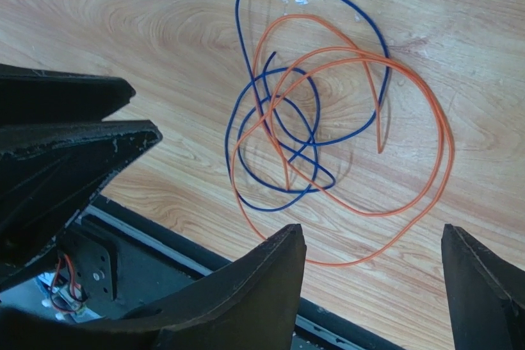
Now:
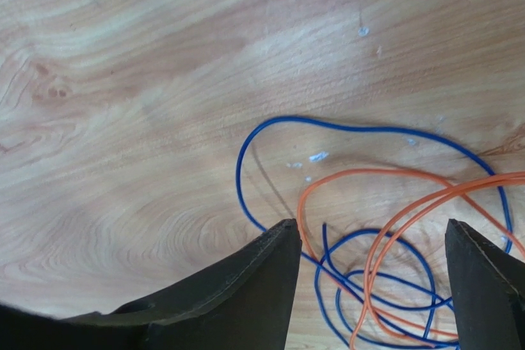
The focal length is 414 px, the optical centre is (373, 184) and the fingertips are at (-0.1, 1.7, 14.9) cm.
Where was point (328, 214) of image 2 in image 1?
[282, 46]
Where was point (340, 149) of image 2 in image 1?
[316, 3]
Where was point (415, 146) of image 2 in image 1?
[357, 23]
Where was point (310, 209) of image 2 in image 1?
[272, 37]
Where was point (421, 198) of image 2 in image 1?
[341, 59]
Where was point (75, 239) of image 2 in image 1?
out of view
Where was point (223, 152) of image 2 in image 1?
out of view
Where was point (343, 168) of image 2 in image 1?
[309, 15]
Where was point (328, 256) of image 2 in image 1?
[263, 78]
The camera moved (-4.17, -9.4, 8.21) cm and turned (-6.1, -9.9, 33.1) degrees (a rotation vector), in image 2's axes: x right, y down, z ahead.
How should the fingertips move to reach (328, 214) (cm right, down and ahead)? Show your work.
In image 1: (282, 46)
Lens distortion: small
With the camera's turn undone = (282, 46) rotated by (6.1, 9.9, -33.1) degrees = (277, 57)
Disparity in y = 57 - 214 = -157 px
Pixels from centre = 57 - 184 = -127 px
Depth = (focal length * move down - pixels from centre * move ahead) / disparity = (414 * (-9.4) - (-127) * 8.21) / (-157) = (-3891.6 - (-1042.67)) / (-157) = -2848.93 / (-157) = 18.1 cm
Right of the camera = (x - centre x) * depth / focal length = (328 - 373) * 18.1 / 414 = -2.0 cm
Down from the camera = (y - centre y) * depth / focal length = (214 - 184) * 18.1 / 414 = 1.3 cm
Offset = (right, down, depth) - fingertips = (-2.0, 1.3, 18.1) - (-0.1, 1.7, 14.9) = (-1.9, -0.4, 3.2) cm
Would the fingertips close on that exact spot? no
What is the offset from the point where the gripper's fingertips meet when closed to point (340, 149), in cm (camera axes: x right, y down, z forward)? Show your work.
In image 1: (316, 3)
Lens distortion: small
With the camera's turn undone = (316, 3) rotated by (6.1, 9.9, -33.1) degrees = (280, -1)
Disparity in y = -1 - 149 = -150 px
Pixels from centre = -1 - 184 = -185 px
Depth = (focal length * move down - pixels from centre * move ahead) / disparity = (414 * (-9.4) - (-185) * 8.21) / (-150) = (-3891.6 - (-1518.85)) / (-150) = -2372.75 / (-150) = 15.8 cm
Right of the camera = (x - centre x) * depth / focal length = (340 - 373) * 15.8 / 414 = -1.3 cm
Down from the camera = (y - centre y) * depth / focal length = (149 - 184) * 15.8 / 414 = -1.3 cm
Offset = (right, down, depth) - fingertips = (-1.3, -1.3, 15.8) - (-0.1, 1.7, 14.9) = (-1.2, -3.0, 0.9) cm
Would the fingertips close on that exact spot? no
